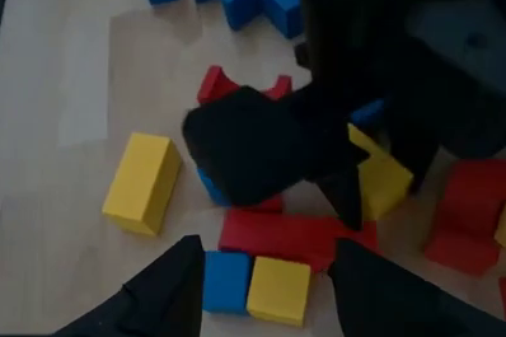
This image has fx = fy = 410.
Input: Alignment to the blue block @ (225, 279), two components please: lateral and vertical.
[1] 10 mm left, then 72 mm up [2] 10 mm left, then 72 mm down
Output: [2]
Input: lateral delta fingertips to the yellow block @ (277, 290)
Output: 17 mm right.
Input: remaining TCP advance to the blue block @ (225, 279)?
[1] 209 mm [2] 21 mm [3] 98 mm [4] 46 mm
Output: [3]
Input: How far forward is the yellow block @ (277, 290), measured from the fingertips along where the gripper points?
[1] 308 mm [2] 165 mm [3] 48 mm [4] 89 mm
Output: [4]
